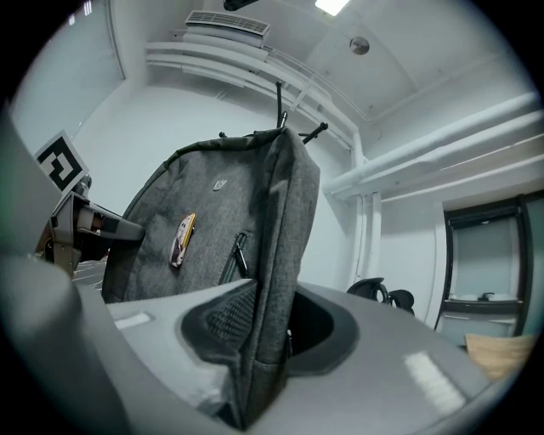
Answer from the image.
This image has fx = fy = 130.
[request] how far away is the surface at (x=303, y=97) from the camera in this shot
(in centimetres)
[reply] 105.4 cm from the camera.
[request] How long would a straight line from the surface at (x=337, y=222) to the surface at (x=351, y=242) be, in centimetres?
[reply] It comes to 34.2 cm.
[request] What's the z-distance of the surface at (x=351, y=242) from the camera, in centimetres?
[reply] Its depth is about 154.7 cm.
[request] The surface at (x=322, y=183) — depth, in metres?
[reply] 1.542 m, roughly.
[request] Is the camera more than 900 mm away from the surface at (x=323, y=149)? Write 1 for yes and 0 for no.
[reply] 1
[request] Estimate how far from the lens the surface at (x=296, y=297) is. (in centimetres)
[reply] Approximately 8.3 cm.
